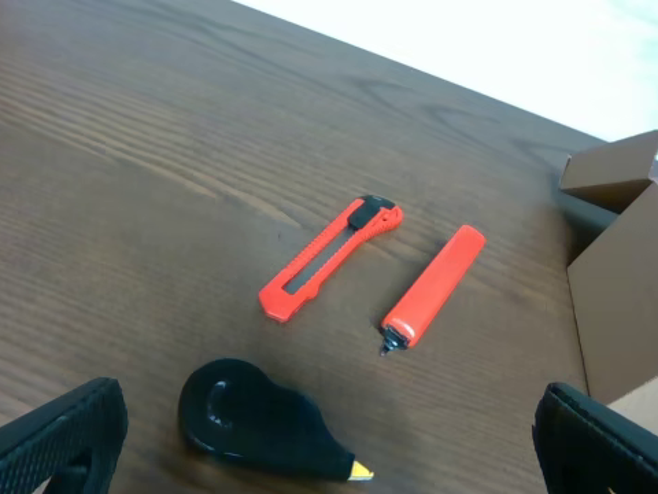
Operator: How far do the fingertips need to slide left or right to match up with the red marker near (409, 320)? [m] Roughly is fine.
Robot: right 0.05
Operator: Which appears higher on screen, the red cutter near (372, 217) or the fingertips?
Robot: the red cutter near (372, 217)
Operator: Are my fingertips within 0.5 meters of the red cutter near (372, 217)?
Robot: yes
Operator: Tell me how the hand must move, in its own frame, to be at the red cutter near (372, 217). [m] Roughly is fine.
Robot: right 0.03; down 0.05; forward 0.23
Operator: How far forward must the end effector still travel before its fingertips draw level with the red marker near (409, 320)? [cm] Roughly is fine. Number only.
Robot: 14
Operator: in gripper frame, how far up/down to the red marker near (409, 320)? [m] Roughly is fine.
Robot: down 0.08
